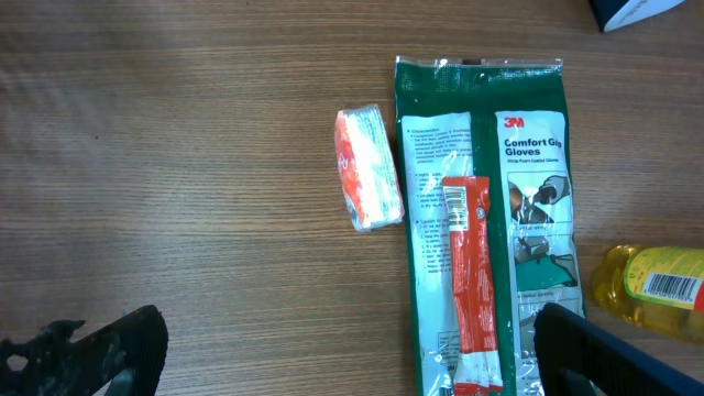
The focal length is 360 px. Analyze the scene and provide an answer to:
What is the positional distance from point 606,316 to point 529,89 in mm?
187

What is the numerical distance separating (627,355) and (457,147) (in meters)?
0.209

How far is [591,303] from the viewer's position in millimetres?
275

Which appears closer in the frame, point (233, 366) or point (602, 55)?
point (233, 366)

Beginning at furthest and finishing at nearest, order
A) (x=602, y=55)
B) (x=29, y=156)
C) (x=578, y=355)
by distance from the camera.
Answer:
1. (x=602, y=55)
2. (x=29, y=156)
3. (x=578, y=355)

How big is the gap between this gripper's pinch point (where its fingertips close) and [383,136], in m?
0.140

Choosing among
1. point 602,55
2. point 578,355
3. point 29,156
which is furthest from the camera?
point 602,55

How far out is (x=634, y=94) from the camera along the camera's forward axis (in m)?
0.296

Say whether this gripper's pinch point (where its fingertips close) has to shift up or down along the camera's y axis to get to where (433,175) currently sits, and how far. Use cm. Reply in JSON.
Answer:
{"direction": "up", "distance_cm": 5.1}

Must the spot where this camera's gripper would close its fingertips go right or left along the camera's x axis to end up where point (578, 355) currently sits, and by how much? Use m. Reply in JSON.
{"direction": "right", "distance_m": 0.045}

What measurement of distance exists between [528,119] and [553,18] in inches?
4.00

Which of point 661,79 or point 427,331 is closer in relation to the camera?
point 427,331

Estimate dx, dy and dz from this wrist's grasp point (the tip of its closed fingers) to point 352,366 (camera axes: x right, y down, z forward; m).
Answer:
(0.000, 0.084, 0.155)

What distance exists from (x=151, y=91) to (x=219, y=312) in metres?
0.163

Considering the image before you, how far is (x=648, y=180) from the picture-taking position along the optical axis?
0.290 meters

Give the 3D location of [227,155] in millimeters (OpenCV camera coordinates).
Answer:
(-90, -31, 254)

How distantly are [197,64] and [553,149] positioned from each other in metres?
0.271

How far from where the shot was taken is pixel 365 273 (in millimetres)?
257

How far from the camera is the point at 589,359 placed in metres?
0.066

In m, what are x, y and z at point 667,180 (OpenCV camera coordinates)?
(0.260, -0.015, 0.292)

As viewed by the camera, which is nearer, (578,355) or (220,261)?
(578,355)

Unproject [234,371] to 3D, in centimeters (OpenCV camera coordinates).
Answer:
(-8.1, 11.7, 24.2)

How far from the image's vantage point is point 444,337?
0.243 metres

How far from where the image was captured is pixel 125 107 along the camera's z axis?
249 millimetres

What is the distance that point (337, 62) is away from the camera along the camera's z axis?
0.885 ft

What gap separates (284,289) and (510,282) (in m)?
0.159

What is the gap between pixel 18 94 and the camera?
0.243 m
